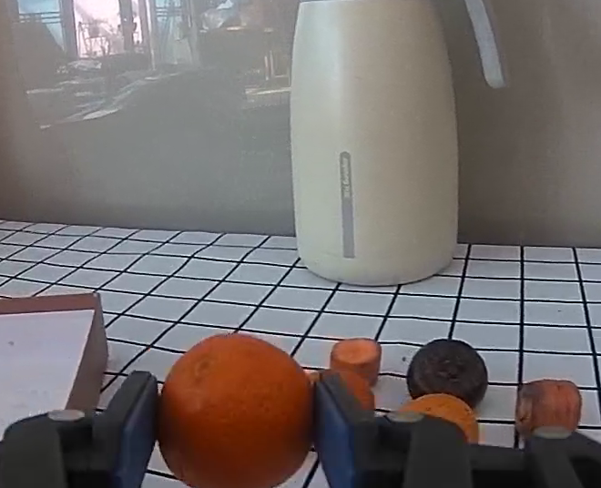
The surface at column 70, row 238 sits 66.8 centimetres from the camera.
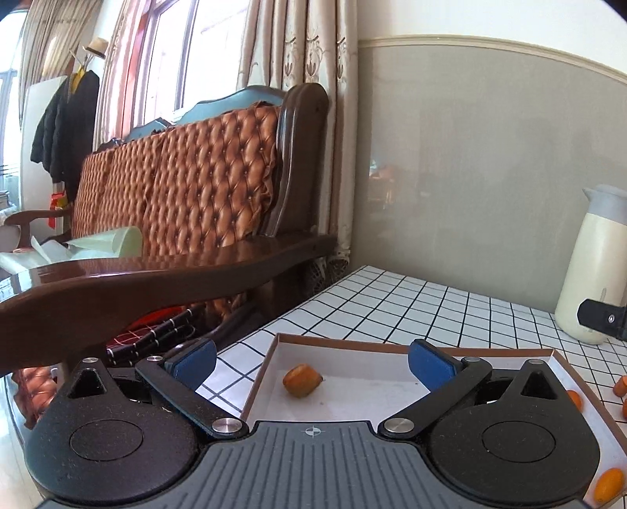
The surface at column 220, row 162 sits 59.9 centimetres from the camera.
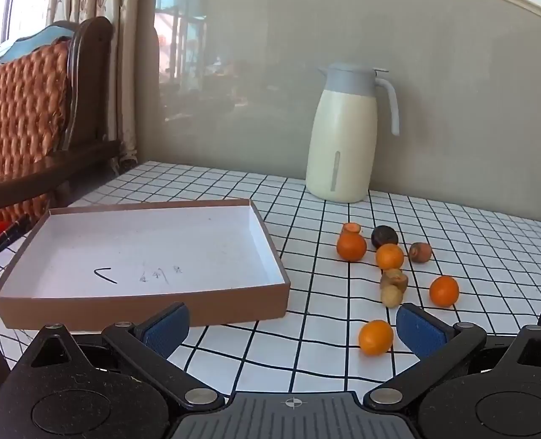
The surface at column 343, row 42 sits 60.4 centimetres from the camera.
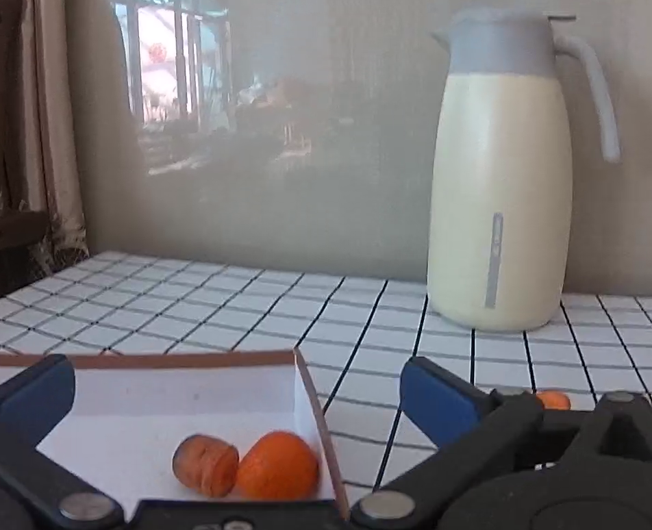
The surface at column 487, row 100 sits 38.1 centimetres from the camera.
